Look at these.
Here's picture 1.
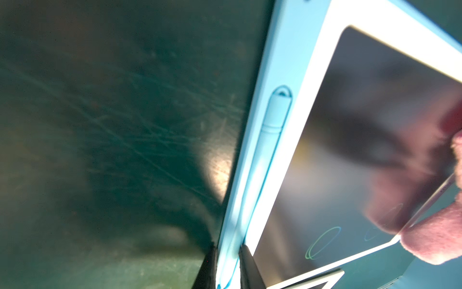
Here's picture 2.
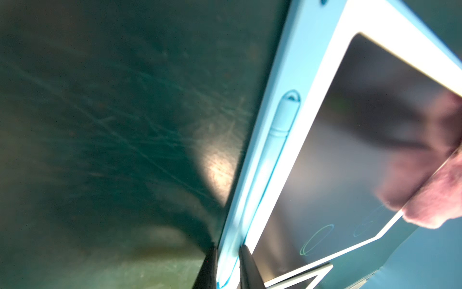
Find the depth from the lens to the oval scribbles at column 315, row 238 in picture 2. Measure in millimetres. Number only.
137
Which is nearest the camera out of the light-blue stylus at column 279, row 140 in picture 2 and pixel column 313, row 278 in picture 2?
light-blue stylus at column 279, row 140 in picture 2
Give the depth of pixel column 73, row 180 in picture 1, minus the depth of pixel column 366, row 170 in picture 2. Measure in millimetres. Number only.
-54
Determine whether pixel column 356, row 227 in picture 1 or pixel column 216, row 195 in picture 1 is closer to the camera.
pixel column 216, row 195 in picture 1
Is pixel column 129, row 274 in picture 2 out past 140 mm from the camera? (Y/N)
N
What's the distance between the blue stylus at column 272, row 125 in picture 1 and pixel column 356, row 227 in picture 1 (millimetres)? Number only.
147
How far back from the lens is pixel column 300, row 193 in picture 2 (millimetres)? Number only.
92
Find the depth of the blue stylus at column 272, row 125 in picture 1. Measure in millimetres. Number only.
63
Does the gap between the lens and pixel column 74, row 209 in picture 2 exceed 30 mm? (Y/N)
Y
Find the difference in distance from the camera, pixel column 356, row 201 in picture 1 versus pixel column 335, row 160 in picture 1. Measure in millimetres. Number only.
31
